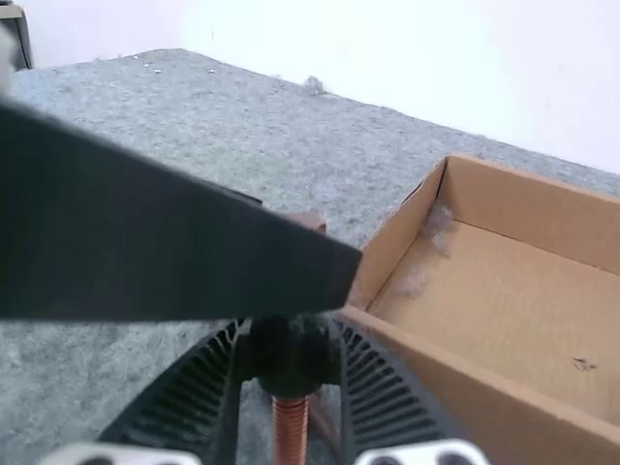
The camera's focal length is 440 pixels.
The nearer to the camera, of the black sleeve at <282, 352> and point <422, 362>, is the black sleeve at <282, 352>.
